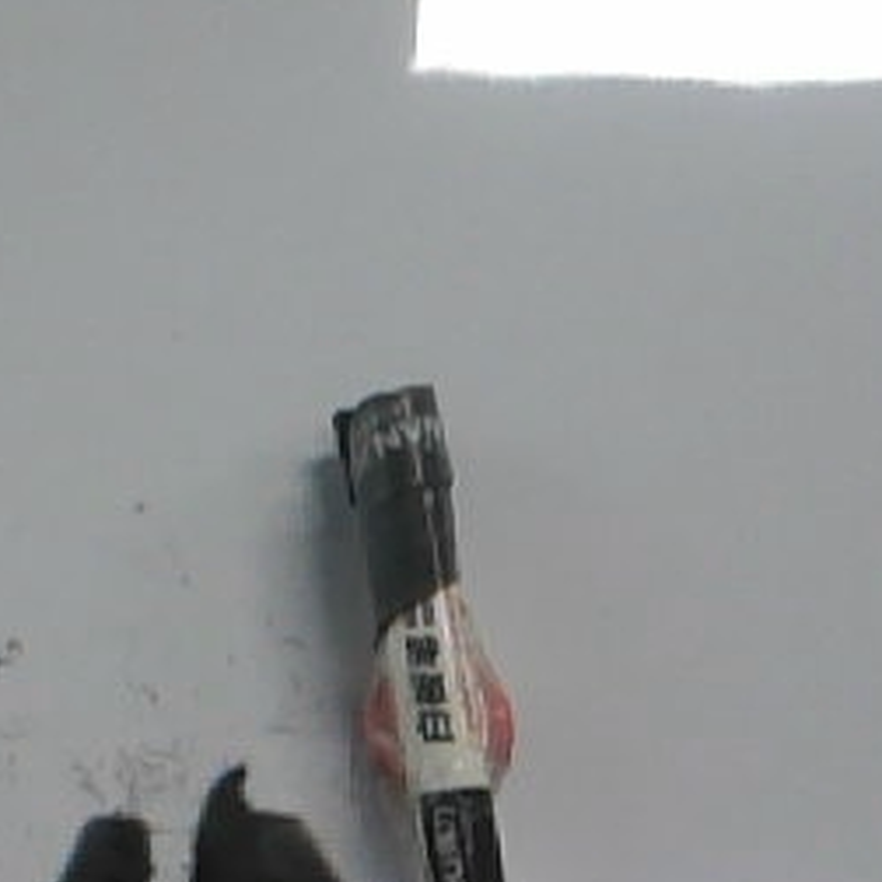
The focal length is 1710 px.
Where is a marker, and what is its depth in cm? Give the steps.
Location: (435, 712)
Opposite edges: (365, 744), (513, 714)
Size in the image = √((513 − 365)² + (744 − 714)²) = 151 px
True size ≈ 3.0 cm
Distance from the camera = focal length × true size ÷ size in the image = 1710 × 3.0 ÷ 151 = 34.0 cm
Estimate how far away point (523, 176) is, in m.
0.387
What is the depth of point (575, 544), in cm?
36.4
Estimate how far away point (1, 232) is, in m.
0.380
